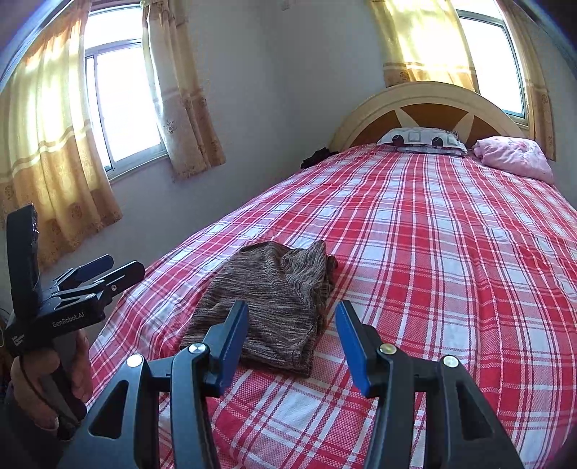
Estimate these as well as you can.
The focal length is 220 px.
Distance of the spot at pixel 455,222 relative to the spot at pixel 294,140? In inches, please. 77.0 inches.
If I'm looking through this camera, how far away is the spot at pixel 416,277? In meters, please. 0.345 meters.
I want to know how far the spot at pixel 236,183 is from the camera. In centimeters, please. 168.9 centimeters.
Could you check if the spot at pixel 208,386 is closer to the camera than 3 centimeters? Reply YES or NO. NO.
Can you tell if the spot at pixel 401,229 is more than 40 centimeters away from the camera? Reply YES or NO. YES.
